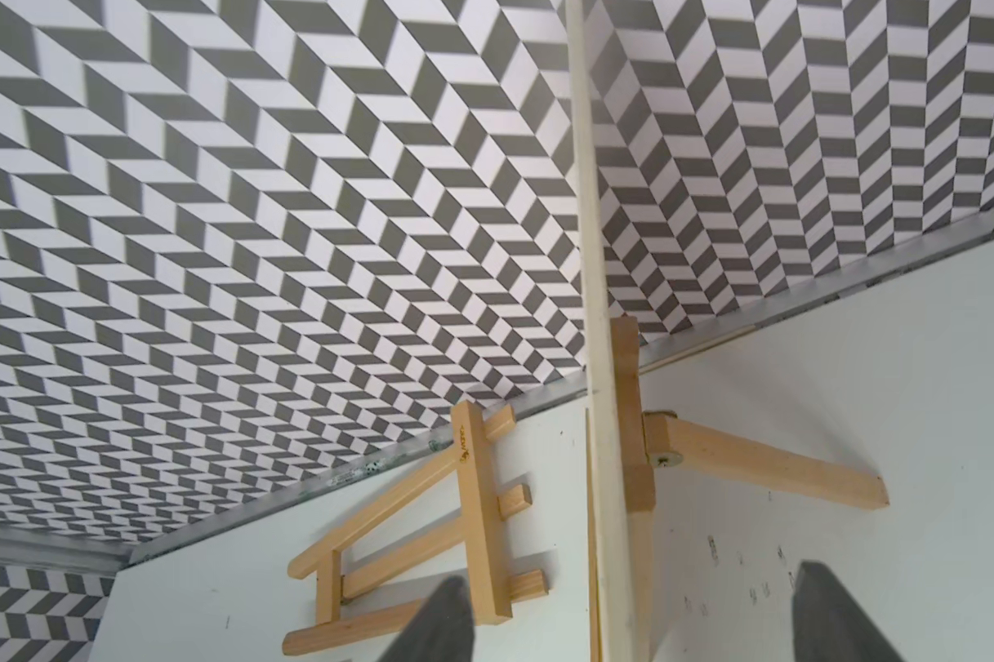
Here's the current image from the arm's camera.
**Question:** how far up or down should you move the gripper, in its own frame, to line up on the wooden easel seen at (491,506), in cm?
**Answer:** It's 31.6 centimeters down in the gripper's frame.

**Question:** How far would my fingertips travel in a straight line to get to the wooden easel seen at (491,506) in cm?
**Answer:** Distance is 44.7 centimeters.

